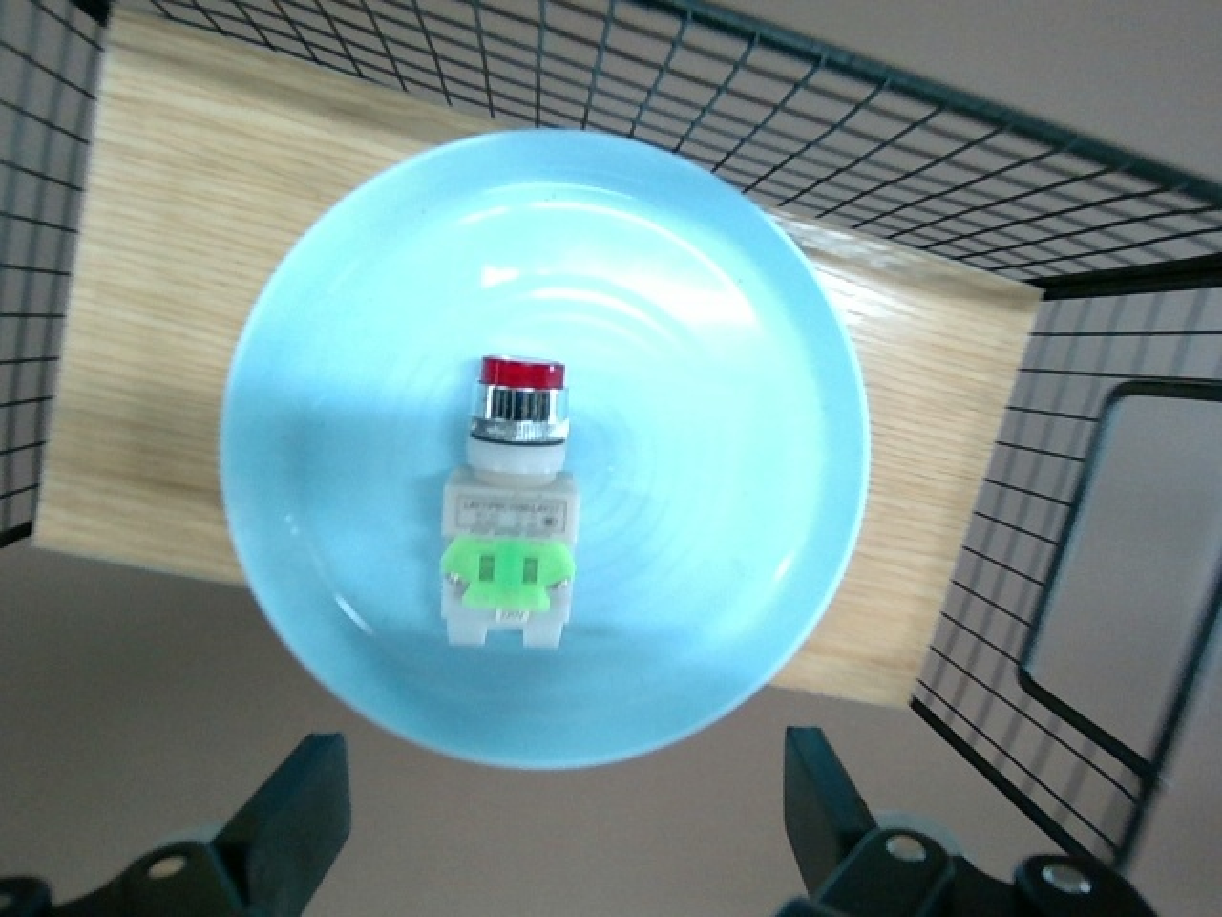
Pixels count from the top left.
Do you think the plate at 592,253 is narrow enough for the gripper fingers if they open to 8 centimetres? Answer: no
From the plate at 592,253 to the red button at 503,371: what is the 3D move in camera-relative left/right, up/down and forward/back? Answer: left 2.4 centimetres, down 3.8 centimetres and back 1.8 centimetres
